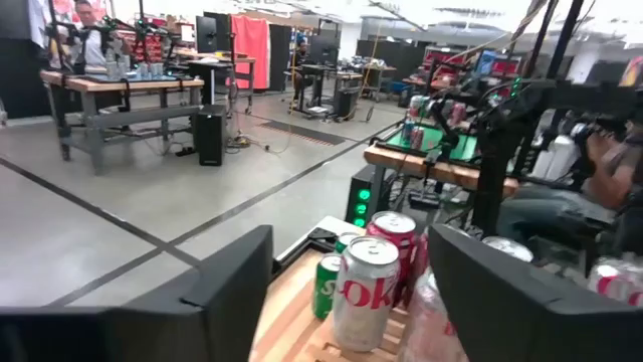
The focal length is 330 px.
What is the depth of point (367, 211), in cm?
213.8
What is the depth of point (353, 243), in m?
0.358
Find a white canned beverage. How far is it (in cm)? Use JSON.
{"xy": [369, 267], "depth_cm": 33.0}
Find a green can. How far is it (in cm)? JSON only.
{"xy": [327, 275], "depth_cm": 59.2}
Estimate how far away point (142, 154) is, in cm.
359.7
